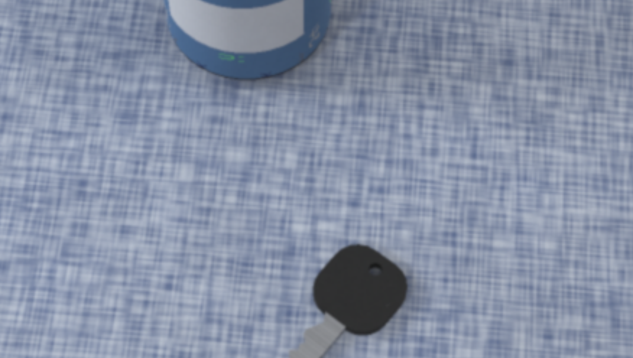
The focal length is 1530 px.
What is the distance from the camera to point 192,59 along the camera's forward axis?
1.581 feet

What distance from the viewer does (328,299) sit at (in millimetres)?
447

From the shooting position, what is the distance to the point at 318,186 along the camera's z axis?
468 mm

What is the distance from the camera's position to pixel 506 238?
1.509ft

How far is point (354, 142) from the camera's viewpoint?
0.475 metres

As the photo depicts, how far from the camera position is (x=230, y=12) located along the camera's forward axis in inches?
17.60

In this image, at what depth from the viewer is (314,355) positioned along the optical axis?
0.439 meters

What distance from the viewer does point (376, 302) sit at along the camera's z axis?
0.447 metres
